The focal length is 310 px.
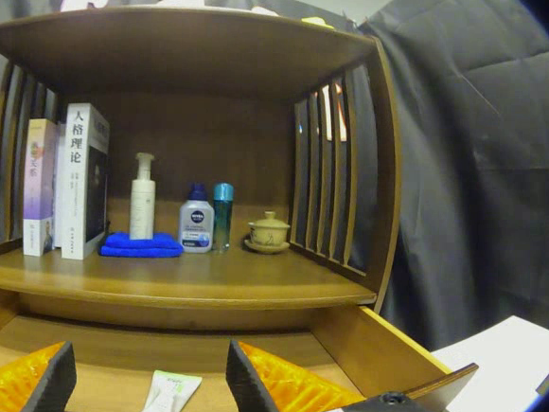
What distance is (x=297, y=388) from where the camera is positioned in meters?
0.102

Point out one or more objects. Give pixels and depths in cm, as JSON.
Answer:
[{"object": "white pump bottle", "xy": [142, 196], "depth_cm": 50.8}, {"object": "lidded cup", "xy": [269, 232], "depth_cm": 58.7}, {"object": "small white bottle", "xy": [196, 221], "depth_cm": 53.0}, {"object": "folded blue cloth", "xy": [142, 245], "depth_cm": 45.3}]

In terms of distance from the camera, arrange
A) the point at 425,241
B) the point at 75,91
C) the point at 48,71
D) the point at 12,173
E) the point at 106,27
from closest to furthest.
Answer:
the point at 106,27 → the point at 12,173 → the point at 48,71 → the point at 75,91 → the point at 425,241

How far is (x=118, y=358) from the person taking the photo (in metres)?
0.294

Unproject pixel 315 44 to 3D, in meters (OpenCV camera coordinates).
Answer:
(0.086, -0.269, 0.407)

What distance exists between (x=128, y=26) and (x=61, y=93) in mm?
335

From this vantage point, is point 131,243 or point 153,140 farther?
point 153,140

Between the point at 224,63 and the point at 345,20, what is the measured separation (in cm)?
157.5

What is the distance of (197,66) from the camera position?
49.1 cm

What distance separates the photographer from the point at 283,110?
0.718 metres

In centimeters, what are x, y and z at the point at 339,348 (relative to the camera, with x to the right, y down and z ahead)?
(10.6, 21.3, 38.3)

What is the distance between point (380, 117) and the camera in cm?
39.7

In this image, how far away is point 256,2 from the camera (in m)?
1.272

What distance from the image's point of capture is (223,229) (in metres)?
0.571

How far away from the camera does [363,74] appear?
4.831ft

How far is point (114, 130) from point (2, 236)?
1.179 ft

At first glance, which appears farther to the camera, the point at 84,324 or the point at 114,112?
the point at 114,112

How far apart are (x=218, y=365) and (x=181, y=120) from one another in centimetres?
55.7
